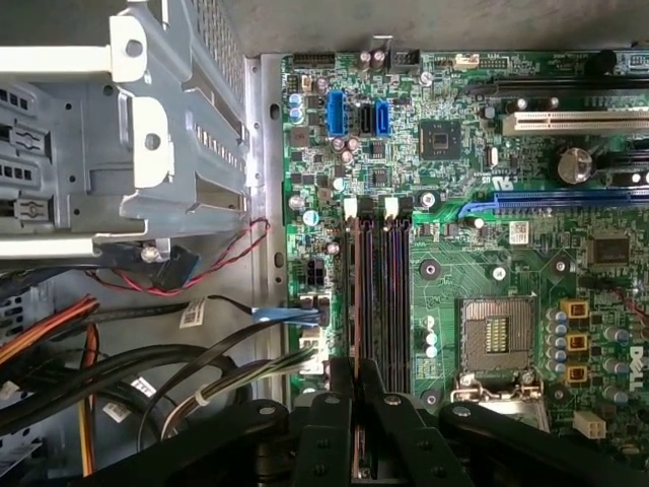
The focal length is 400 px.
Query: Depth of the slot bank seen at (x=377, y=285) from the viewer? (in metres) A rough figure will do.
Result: 0.22 m
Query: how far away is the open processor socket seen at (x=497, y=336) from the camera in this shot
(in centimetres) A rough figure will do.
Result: 23 cm
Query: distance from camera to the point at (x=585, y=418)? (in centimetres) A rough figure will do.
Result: 22 cm
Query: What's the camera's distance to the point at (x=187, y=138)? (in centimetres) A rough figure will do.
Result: 11 cm
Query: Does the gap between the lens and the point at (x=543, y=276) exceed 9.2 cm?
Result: yes
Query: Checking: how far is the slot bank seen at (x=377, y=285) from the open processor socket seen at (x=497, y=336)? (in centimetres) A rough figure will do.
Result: 8 cm
